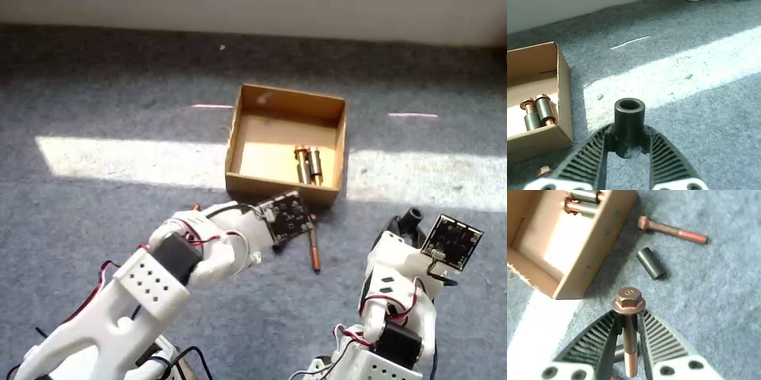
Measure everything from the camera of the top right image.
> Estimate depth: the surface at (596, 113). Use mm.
About 251 millimetres.
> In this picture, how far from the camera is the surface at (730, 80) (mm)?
Somewhere near 272 millimetres.
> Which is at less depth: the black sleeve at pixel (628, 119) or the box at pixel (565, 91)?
The black sleeve is closer.
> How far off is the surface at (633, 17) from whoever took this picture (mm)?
Around 401 millimetres.
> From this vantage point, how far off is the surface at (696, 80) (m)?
I'd say 0.277 metres.
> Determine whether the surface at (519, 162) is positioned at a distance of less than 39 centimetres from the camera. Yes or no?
Yes
